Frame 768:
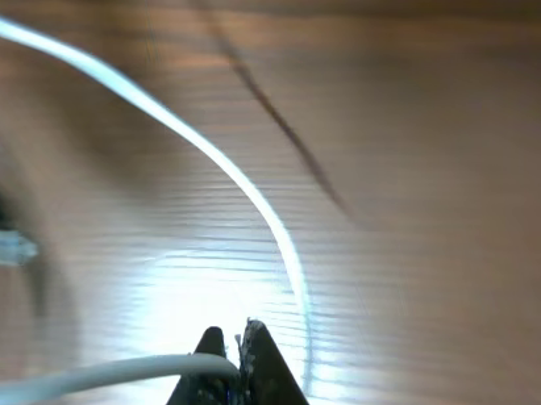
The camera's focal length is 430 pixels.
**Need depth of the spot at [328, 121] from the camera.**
20.0 centimeters

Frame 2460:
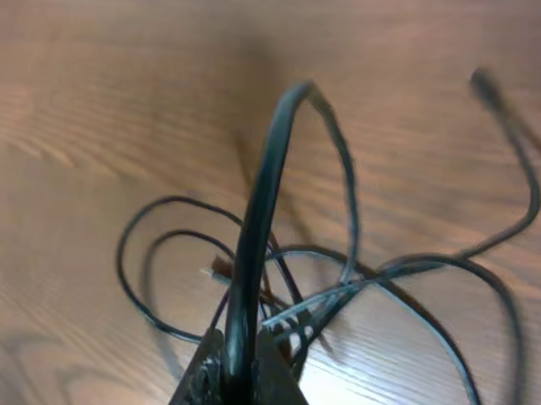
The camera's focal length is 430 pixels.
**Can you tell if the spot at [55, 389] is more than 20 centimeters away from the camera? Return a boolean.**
true

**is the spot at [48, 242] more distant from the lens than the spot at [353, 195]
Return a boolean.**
true

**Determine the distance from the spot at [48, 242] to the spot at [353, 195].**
34.0 centimeters

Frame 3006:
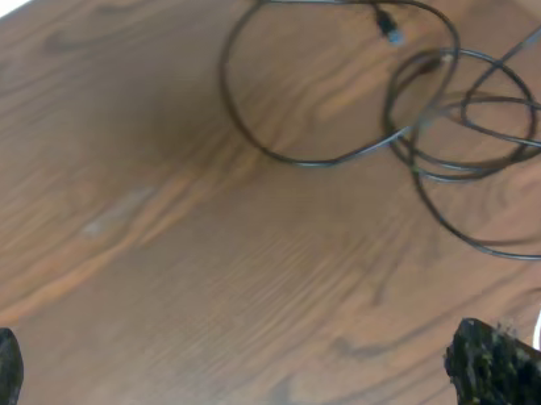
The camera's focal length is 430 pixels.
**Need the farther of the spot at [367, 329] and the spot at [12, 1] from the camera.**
the spot at [12, 1]

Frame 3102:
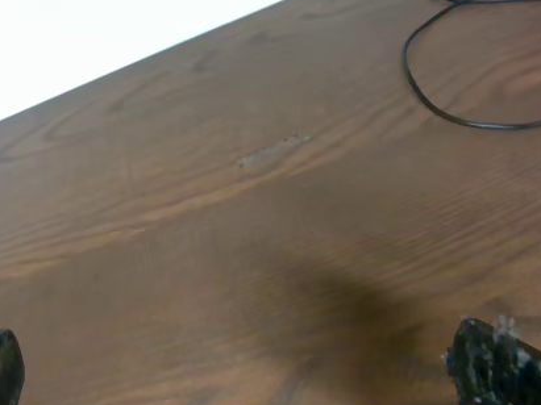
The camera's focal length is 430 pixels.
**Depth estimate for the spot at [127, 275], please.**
40.4 centimeters

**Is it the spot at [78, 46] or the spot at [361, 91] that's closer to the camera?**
the spot at [361, 91]

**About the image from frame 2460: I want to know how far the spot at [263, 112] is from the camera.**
37.3 centimeters

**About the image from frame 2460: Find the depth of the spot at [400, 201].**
31.5 centimeters

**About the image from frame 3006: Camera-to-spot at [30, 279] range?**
39.9 centimeters

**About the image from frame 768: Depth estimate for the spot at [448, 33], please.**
19.1 centimeters

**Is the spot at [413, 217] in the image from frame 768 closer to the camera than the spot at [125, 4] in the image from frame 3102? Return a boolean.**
true

